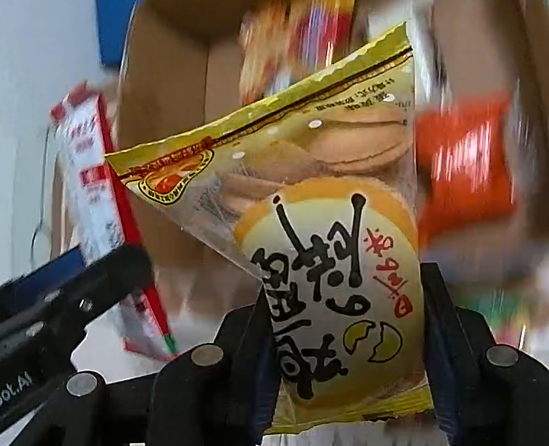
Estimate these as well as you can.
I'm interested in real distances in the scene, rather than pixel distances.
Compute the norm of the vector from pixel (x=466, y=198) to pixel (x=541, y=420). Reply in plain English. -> The straight-line distance between pixel (x=466, y=198) and pixel (x=541, y=420) is 22.8cm.
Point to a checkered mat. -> The camera can't see the checkered mat from here.
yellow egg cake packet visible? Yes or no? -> yes
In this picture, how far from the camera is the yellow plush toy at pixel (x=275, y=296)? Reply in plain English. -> This photo doesn't show any yellow plush toy.
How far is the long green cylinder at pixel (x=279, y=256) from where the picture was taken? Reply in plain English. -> I don't see any long green cylinder in this image.
